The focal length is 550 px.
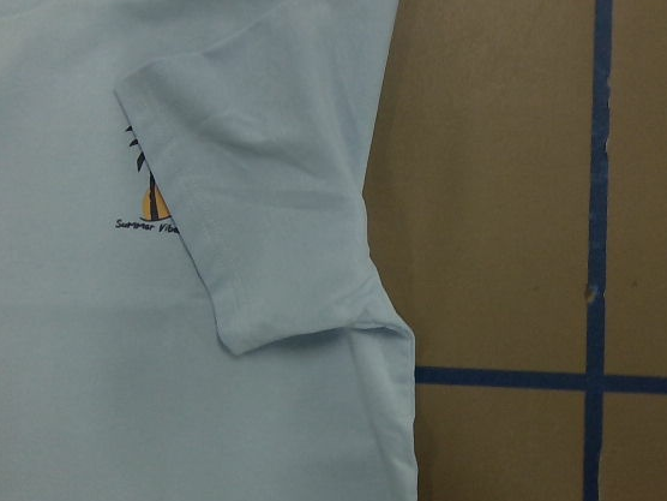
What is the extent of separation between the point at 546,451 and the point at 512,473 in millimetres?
23

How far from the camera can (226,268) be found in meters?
0.325

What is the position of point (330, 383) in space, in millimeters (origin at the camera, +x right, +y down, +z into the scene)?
(-2, 77, 321)

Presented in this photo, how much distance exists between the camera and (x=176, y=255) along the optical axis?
0.327 meters

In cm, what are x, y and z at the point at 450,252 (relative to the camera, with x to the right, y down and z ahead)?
(6.8, 0.1, 31.9)

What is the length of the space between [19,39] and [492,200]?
11.87 inches

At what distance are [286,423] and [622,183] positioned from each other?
23.7 centimetres

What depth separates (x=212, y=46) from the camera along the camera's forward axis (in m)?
0.331

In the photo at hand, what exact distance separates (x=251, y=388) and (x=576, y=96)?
25.2 centimetres

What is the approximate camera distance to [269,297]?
1.061 ft

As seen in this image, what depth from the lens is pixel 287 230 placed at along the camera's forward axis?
325mm

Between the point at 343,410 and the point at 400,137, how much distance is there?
0.529 ft

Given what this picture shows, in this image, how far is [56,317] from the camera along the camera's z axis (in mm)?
330

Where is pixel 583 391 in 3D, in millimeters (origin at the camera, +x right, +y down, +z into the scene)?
(141, 79, 313)

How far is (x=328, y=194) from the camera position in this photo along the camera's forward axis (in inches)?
12.79

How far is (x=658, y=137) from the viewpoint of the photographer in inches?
12.32

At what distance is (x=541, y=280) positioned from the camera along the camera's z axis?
0.316 m

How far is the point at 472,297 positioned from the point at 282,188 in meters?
0.127
